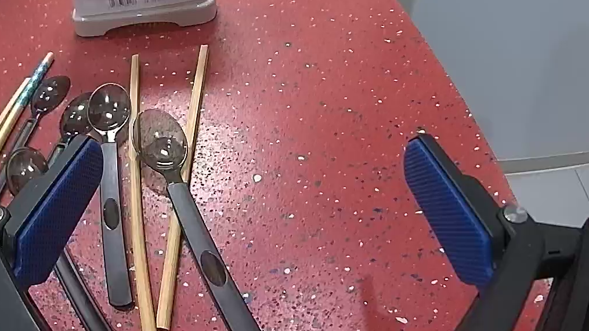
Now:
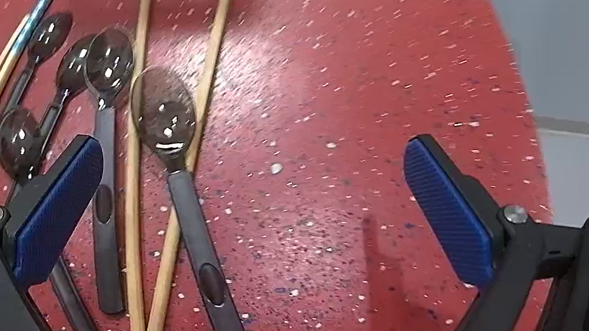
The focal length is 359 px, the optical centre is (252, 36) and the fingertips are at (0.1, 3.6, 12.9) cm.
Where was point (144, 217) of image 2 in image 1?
[148, 225]
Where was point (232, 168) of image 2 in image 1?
[220, 181]
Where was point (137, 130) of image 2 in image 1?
[137, 158]
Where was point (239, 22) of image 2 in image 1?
[215, 79]
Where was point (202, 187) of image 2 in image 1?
[196, 196]
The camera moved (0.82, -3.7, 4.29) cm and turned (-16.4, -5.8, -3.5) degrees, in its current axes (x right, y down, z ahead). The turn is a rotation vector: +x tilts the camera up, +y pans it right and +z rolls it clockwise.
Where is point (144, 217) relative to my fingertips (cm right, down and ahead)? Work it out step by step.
In image 1: (148, 225)
Lens distortion: large, but it has little effect on this depth
Corrected for the turn = (148, 225) rotated by (16.4, 5.8, 3.5) degrees = (187, 101)
Disparity in y = 101 − 217 = -116 px
Pixels from centre = 101 − 36 = 65 px
Depth = (focal length × move down − pixels from centre × move ahead) ÷ disparity = (359 × (-3.7) − 65 × 4.29) ÷ (-116) = (-1328.3 − 278.85) ÷ (-116) = -1607.15 ÷ (-116) = 13.9 cm
Right of the camera ≈ -4.8 cm
Down from the camera ≈ 8.0 cm
Offset = (right, down, depth) − fingertips = (-4.8, 8.0, 13.9) − (0.1, 3.6, 12.9) = (-4.9, 4.4, 1.0) cm
If I closed now, would that point be between the fingertips? no
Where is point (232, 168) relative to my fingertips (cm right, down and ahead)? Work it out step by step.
In image 1: (220, 181)
Lens distortion: small
Corrected for the turn = (220, 181) rotated by (16.4, 5.8, 3.5) degrees = (252, 70)
Disparity in y = 70 − 168 = -98 px
Pixels from centre = 70 − 36 = 34 px
Depth = (focal length × move down − pixels from centre × move ahead) ÷ disparity = (359 × (-3.7) − 34 × 4.29) ÷ (-98) = (-1328.3 − 145.86) ÷ (-98) = -1474.16 ÷ (-98) = 15.0 cm
Right of the camera ≈ -0.9 cm
Down from the camera ≈ 5.8 cm
Offset = (right, down, depth) − fingertips = (-0.9, 5.8, 15.0) − (0.1, 3.6, 12.9) = (-1.0, 2.2, 2.1) cm
If I closed now, would that point be between the fingertips? no
